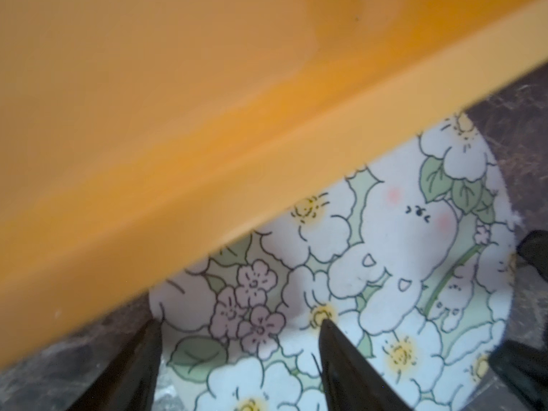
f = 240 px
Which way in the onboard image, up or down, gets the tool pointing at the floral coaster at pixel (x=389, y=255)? up
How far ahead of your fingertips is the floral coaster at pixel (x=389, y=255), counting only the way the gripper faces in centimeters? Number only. 2.6
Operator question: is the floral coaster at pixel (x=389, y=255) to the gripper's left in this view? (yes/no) no
